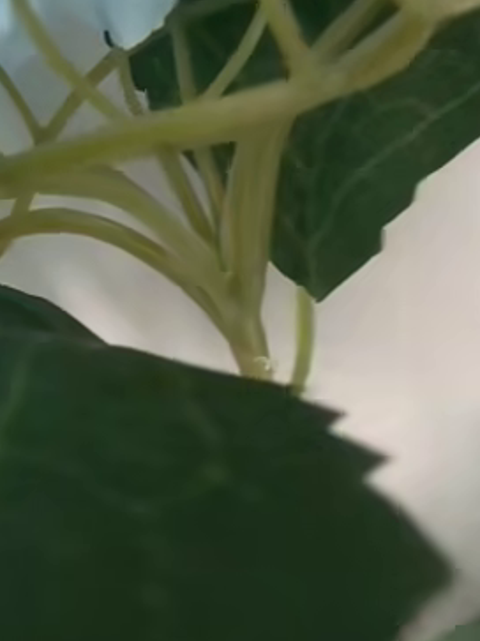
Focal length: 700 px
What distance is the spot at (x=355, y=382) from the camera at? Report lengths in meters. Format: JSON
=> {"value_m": 0.132}
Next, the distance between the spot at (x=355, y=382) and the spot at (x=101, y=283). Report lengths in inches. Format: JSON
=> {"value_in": 2.0}
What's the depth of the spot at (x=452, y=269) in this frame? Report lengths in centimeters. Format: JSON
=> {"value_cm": 12.7}
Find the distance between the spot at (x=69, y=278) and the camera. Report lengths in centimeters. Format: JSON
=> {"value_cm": 13.0}
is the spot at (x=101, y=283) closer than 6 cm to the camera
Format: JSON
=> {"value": false}
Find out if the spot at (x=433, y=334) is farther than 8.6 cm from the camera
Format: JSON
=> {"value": true}
